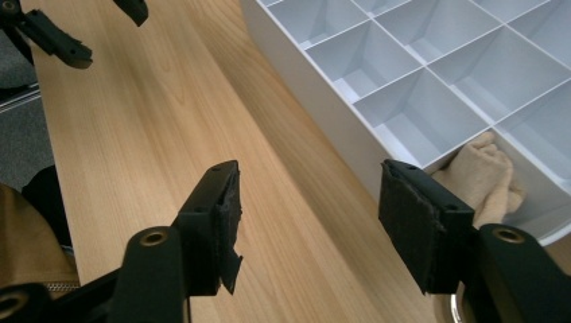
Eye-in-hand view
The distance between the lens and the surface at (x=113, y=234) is 228 millimeters.
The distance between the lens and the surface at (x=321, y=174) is 239 millimeters.
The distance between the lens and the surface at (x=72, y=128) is 279 millimeters.
